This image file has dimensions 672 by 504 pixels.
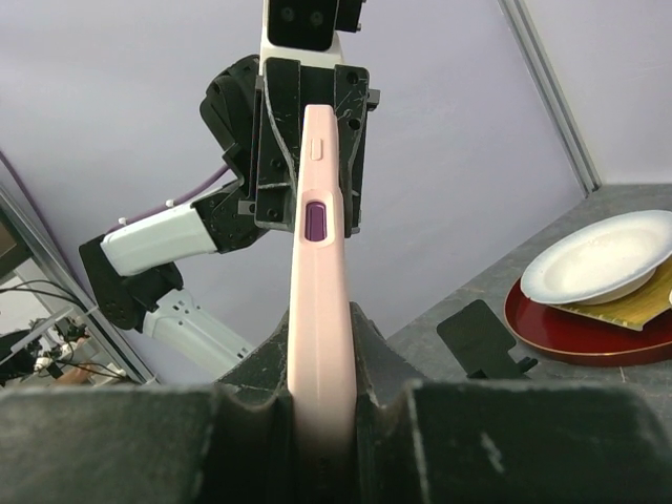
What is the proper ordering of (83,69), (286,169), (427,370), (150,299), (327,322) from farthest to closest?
(83,69) > (427,370) > (150,299) > (286,169) > (327,322)

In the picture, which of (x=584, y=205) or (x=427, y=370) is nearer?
(x=427, y=370)

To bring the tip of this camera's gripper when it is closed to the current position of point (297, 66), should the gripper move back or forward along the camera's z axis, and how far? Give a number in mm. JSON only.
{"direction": "forward", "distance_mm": 90}

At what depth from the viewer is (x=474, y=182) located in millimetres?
884

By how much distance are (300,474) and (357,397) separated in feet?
0.052

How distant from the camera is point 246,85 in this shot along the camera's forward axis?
1.047ft

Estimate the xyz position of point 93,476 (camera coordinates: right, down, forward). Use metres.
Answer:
(-0.018, 0.017, 0.030)

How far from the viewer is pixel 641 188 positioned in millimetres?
775

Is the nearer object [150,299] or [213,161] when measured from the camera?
[150,299]

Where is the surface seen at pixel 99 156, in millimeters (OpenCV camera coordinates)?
(-417, -171, 723)

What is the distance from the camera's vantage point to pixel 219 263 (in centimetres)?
80.5

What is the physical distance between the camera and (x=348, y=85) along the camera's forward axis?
0.242 meters

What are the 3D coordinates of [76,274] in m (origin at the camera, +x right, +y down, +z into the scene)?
(-0.472, 0.039, 0.744)

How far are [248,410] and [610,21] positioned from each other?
90.5 cm

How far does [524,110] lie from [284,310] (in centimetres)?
66.9

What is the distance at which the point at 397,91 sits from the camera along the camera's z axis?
82.5 cm

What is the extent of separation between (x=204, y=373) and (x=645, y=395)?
2.337 ft

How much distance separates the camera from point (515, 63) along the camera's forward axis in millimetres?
861

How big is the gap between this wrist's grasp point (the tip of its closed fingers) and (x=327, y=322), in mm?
69

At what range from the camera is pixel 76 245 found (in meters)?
0.737

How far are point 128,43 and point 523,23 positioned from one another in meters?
0.761

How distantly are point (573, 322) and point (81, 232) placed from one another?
0.815 m

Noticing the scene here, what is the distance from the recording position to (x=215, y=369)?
515 millimetres

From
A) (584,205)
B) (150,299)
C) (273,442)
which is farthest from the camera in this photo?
(584,205)

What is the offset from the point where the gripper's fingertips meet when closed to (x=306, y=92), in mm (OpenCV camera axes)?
(-15, -117, 97)

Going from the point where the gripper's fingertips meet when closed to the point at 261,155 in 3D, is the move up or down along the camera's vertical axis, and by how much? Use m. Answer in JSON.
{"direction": "up", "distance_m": 0.079}
